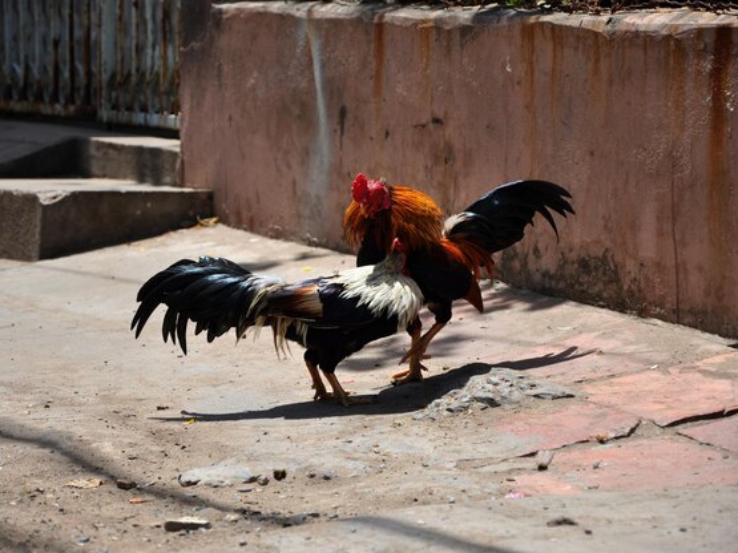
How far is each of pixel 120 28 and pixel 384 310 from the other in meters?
6.81

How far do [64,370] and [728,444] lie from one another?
368 cm

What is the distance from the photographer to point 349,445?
18.6 ft

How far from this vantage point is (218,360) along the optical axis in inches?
296

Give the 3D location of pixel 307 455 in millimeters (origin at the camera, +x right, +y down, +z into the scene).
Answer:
(-245, 715, 5575)

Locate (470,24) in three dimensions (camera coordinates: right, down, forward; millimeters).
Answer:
(595, -1484, 8227)

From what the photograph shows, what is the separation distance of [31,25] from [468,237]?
7773 mm

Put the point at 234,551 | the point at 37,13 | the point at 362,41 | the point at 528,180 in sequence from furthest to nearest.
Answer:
the point at 37,13
the point at 362,41
the point at 528,180
the point at 234,551

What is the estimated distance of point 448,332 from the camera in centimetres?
758

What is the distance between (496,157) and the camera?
8.13 metres

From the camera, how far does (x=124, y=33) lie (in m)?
12.1

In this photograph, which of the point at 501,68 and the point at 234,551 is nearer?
the point at 234,551

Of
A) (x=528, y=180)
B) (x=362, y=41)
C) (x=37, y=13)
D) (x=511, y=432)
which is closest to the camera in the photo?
(x=511, y=432)

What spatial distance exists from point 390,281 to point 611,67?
1.89 meters

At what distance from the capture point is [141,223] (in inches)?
418

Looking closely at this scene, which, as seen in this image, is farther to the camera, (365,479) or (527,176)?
(527,176)

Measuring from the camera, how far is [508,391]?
604 centimetres

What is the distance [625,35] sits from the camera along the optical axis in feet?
23.6

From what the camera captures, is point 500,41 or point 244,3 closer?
point 500,41

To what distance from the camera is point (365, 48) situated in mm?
9125

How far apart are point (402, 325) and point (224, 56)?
189 inches

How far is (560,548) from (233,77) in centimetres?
676

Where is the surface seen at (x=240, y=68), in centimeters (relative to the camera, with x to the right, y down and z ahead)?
(-96, -154, 1033)
